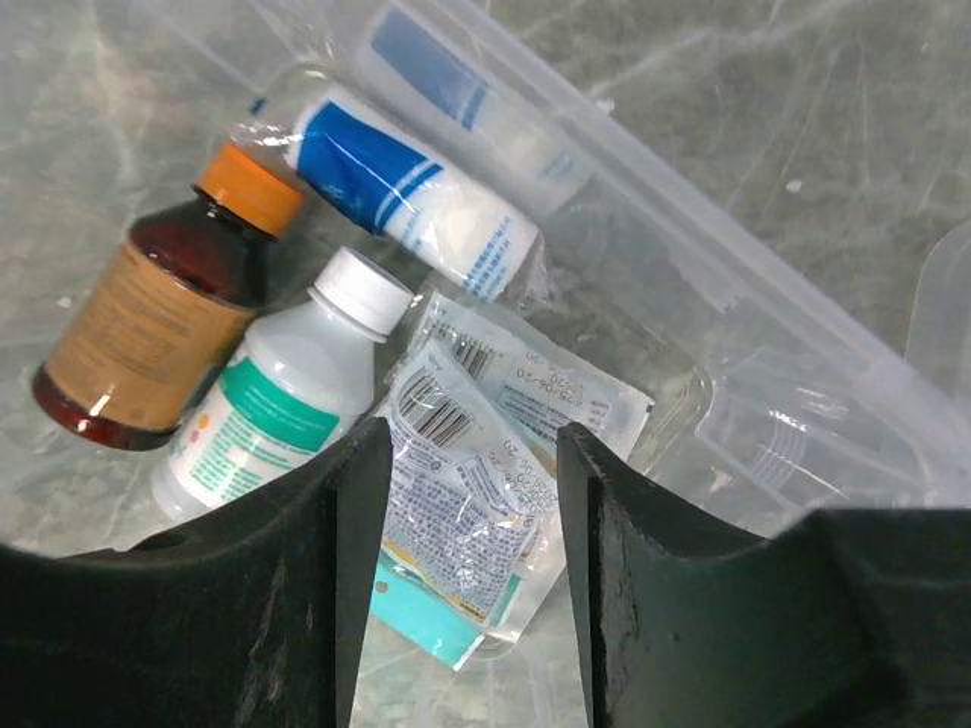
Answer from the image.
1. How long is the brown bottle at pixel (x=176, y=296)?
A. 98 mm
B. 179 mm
A
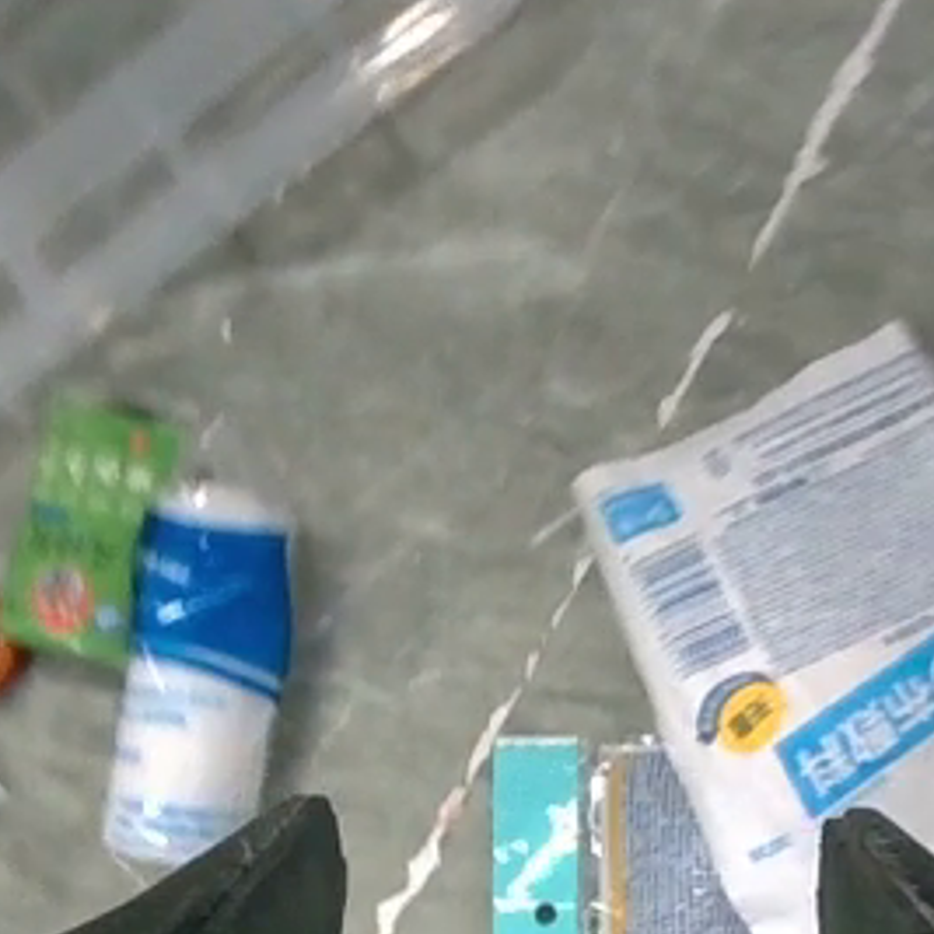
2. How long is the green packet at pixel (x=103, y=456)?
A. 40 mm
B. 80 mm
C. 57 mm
C
